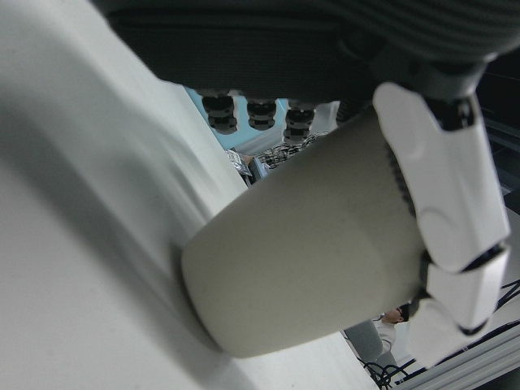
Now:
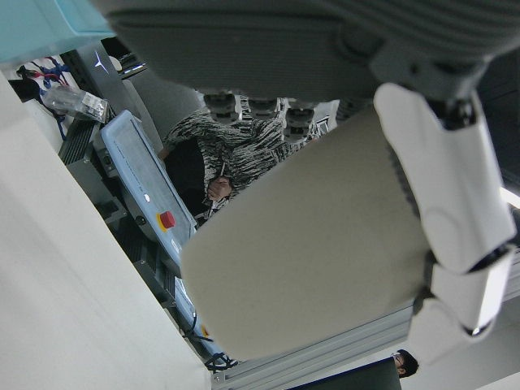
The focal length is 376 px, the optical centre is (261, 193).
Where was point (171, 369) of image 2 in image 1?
out of view
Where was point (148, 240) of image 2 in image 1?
hidden
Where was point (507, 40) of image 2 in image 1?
on the gripper
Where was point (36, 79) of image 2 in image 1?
hidden
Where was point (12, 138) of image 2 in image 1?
hidden
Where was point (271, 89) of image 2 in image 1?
on the gripper
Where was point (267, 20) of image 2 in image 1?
on the gripper
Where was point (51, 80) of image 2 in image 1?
hidden
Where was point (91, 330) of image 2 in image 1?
[343, 368]
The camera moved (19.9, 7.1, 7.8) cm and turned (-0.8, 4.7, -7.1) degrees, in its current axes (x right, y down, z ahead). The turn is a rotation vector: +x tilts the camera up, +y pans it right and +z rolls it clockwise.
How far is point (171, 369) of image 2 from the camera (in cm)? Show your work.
In image 1: out of view, so can't triangulate
Depth by eye ≈ 49.9 cm
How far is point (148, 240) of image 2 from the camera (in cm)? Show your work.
In image 1: hidden, so can't triangulate
Depth by eye ≈ 64.8 cm
